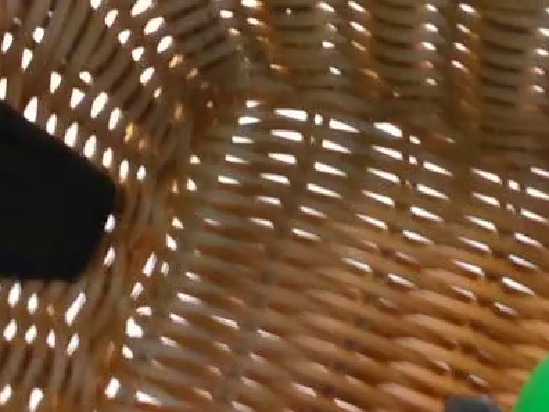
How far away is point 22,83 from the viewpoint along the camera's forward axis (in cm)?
17.0

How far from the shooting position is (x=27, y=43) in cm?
16.9

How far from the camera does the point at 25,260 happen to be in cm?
15.9

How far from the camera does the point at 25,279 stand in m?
0.160

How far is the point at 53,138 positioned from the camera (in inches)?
6.30

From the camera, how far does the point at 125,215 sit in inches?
8.32

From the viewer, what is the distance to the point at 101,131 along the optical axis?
0.195 m

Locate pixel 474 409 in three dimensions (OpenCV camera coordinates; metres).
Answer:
(0.026, 0.027, 0.109)

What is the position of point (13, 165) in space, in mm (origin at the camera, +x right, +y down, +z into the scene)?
(-46, -7, 153)

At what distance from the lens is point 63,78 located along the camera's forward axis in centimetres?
18.0

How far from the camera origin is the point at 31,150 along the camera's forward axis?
15.5 cm

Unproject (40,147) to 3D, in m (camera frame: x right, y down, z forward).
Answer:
(-0.042, -0.010, 0.157)
